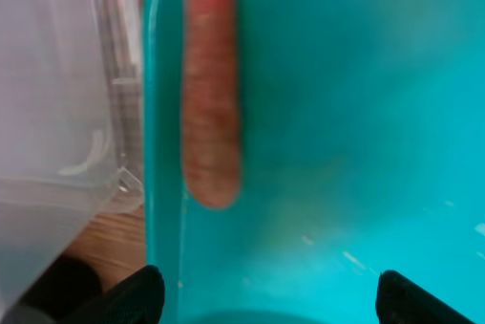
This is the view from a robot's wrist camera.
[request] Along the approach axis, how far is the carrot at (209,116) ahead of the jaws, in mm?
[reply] about 70 mm
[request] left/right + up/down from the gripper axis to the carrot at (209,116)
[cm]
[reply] left by 2.8 cm, up by 3.2 cm
